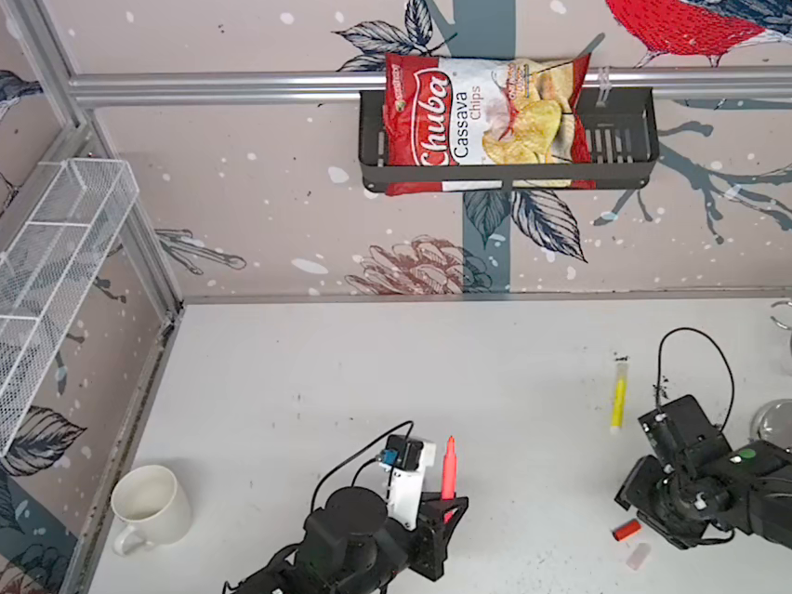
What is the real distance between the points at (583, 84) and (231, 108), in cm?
51.0
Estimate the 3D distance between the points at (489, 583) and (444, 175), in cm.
54.9
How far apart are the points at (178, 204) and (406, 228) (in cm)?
38.2
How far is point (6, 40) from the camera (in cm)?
86.2
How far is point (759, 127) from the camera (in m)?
1.036
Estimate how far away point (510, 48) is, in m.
0.947
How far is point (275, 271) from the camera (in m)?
1.234
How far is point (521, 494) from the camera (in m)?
0.983
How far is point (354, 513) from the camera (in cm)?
60.5
